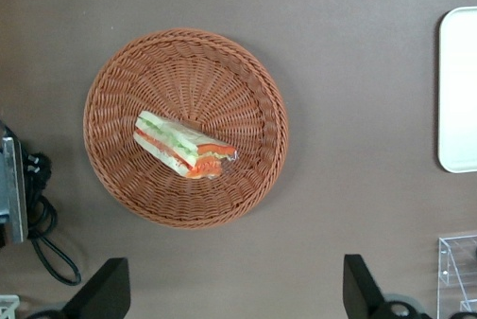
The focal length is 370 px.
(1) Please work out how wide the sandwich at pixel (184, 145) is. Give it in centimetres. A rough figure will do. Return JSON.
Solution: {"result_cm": 6}
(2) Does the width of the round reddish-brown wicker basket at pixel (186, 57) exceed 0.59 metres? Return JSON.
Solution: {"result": false}
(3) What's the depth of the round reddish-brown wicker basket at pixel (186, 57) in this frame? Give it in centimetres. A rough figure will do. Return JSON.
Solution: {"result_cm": 55}
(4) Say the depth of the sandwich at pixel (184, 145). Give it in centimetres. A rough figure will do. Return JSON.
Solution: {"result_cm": 50}
